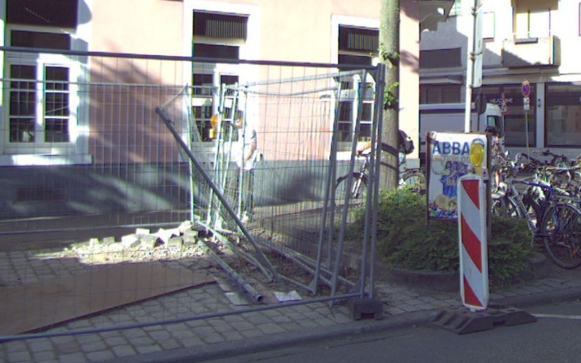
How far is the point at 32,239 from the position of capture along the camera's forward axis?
8.88m

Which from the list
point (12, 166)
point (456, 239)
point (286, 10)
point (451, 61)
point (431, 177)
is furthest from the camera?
point (451, 61)

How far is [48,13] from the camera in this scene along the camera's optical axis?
444 inches

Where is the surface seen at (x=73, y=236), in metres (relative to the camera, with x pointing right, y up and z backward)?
(-2.81, -0.67, -9.26)

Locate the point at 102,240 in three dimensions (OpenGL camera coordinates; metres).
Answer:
(-2.22, -0.66, -8.40)

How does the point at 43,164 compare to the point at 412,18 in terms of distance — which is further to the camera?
the point at 412,18

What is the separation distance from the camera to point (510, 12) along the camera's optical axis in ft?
92.3

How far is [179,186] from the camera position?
12.3 m

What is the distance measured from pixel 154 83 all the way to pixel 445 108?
617 inches

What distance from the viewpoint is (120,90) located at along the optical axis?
38.4ft

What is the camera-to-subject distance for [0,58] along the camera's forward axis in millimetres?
11043

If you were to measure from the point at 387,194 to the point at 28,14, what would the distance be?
6.69 metres

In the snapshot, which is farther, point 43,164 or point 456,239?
point 43,164

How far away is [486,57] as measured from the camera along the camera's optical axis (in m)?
28.8

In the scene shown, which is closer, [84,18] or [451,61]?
[84,18]

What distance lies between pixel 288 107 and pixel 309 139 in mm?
732

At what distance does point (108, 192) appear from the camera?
1172cm

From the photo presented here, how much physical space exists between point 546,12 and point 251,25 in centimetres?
1915

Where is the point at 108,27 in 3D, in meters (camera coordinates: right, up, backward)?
(-3.04, 2.50, -11.55)

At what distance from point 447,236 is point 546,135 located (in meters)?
25.2

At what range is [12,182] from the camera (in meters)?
11.1

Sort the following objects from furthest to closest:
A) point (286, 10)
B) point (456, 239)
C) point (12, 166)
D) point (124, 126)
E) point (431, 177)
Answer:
1. point (286, 10)
2. point (124, 126)
3. point (12, 166)
4. point (431, 177)
5. point (456, 239)

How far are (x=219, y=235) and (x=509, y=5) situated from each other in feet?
76.5
